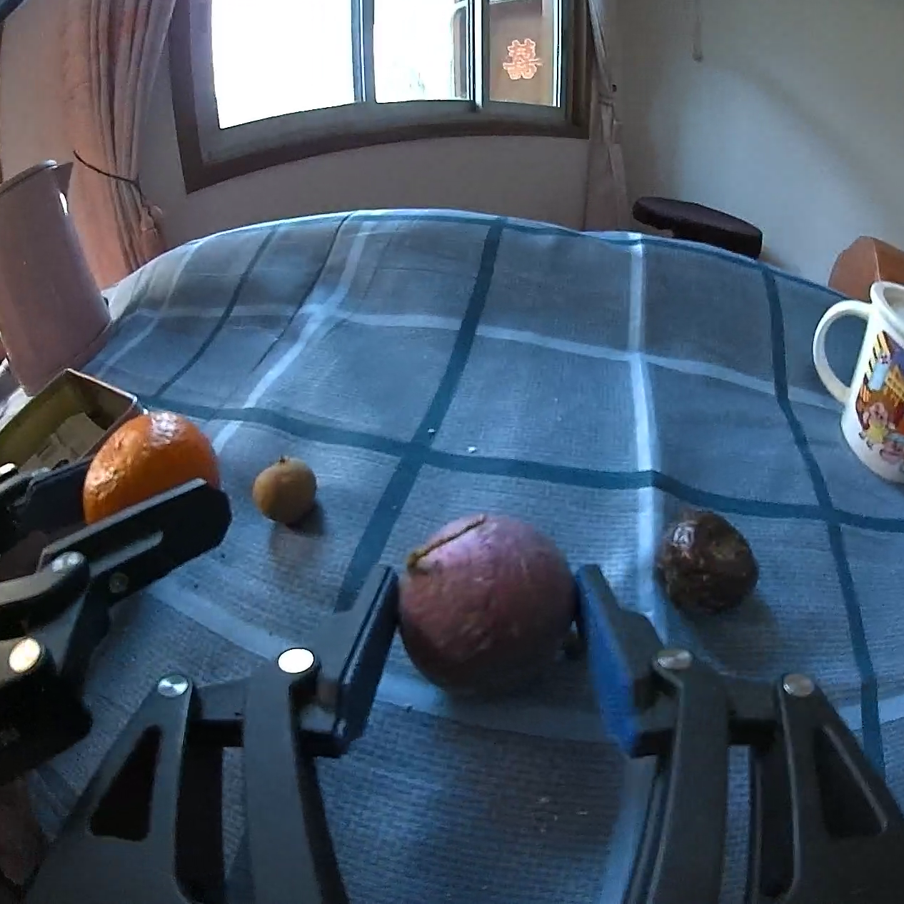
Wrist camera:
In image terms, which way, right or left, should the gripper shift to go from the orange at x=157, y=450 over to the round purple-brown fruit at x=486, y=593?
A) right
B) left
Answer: A)
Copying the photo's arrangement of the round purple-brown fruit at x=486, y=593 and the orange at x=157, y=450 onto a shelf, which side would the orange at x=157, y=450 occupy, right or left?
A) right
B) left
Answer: B)
